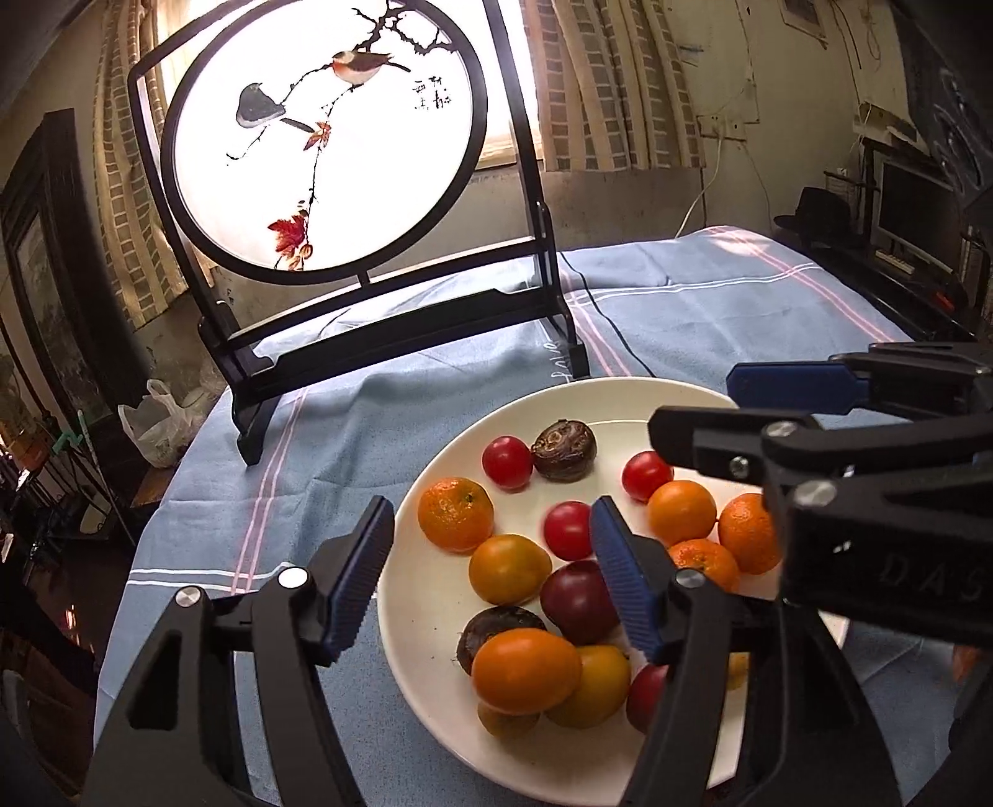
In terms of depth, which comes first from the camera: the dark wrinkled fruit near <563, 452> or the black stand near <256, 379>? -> Between the dark wrinkled fruit near <563, 452> and the black stand near <256, 379>, the one closer to the camera is the dark wrinkled fruit.
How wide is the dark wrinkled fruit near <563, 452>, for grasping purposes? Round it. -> The dark wrinkled fruit near <563, 452> is roughly 0.04 m across.
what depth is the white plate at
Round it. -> The z-distance from the camera to the white plate is 0.18 m.
